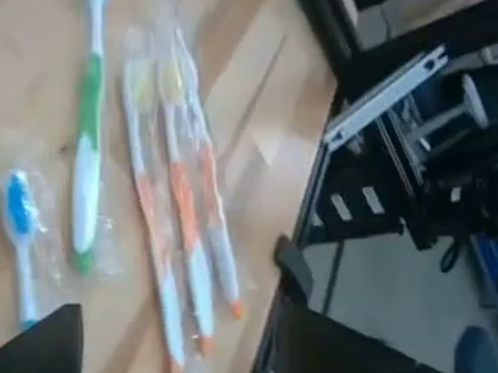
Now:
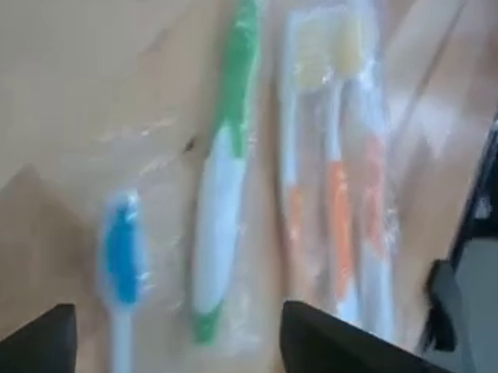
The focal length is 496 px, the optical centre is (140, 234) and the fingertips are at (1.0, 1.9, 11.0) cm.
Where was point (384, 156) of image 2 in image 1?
[218, 158]
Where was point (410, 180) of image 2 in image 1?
[249, 183]
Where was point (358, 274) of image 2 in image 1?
[203, 236]
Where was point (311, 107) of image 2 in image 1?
[149, 122]
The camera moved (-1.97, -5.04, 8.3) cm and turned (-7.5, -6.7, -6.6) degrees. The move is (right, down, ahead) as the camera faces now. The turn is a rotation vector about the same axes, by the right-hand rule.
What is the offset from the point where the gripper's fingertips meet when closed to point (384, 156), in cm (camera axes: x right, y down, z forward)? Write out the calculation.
Match in image 1: (218, 158)
Lens distortion: small
Without the rotation = (218, 158) rotated by (7.5, 6.7, 6.6) degrees = (295, 100)
Disparity in x = 295 - 384 = -89 px
Pixels from centre = 295 - 140 = 155 px
Depth = (focal length · move right - pixels from centre · move ahead) / disparity = (496 · (-1.97) - 155 · 8.3) / (-89) = (-977.12 - 1286.5) / (-89) = -2263.62 / (-89) = 25.4 cm
Right of the camera ≈ 12.7 cm
Down from the camera ≈ -4.1 cm
From the fingertips = (right, down, depth) - fingertips = (12.7, -4.1, 25.4) - (1.0, 1.9, 11.0) = (11.7, -6.0, 14.4) cm
Between the fingers? no
